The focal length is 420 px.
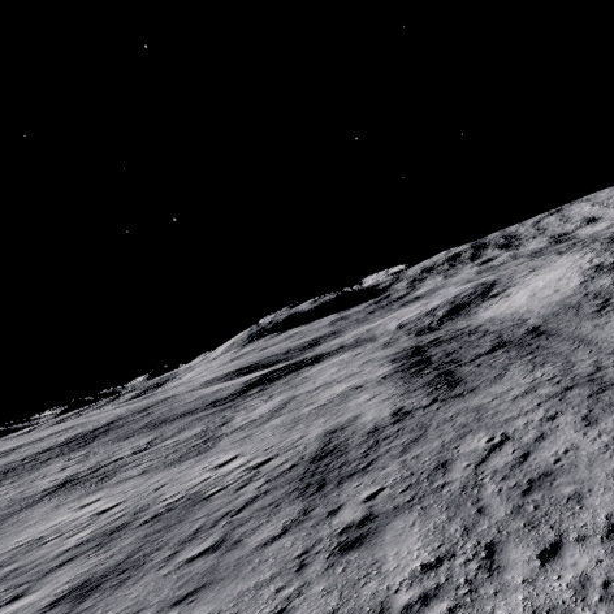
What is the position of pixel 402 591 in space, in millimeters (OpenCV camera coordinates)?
(1718, 5018, 7324)

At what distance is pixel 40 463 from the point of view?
4097 centimetres

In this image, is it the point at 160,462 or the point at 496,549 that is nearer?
the point at 496,549

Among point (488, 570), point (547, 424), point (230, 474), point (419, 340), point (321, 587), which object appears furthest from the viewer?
point (419, 340)

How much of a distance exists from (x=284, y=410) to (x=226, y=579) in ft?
55.1

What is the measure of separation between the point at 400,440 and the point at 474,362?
30.6ft

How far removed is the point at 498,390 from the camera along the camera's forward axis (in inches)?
633

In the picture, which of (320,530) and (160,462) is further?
(160,462)

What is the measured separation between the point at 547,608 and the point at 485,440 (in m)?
6.57

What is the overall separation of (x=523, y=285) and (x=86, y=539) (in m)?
42.0

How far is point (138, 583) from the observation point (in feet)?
38.3

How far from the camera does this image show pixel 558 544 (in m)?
6.90

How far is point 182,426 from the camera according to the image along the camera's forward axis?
35.4 metres

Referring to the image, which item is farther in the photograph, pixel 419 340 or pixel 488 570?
pixel 419 340

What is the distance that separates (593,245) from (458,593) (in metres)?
53.6

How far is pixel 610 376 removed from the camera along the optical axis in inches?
523

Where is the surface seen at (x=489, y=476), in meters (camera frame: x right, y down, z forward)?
(4.54, 4.21, 9.98)

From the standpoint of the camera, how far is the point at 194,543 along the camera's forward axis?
12.9 metres

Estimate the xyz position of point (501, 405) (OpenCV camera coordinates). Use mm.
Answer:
(7020, 3549, 14407)

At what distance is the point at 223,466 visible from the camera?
2001 centimetres

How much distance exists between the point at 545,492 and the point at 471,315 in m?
34.3

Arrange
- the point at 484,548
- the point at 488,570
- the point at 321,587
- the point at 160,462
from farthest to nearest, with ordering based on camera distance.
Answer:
1. the point at 160,462
2. the point at 321,587
3. the point at 484,548
4. the point at 488,570

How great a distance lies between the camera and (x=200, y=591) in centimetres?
1003
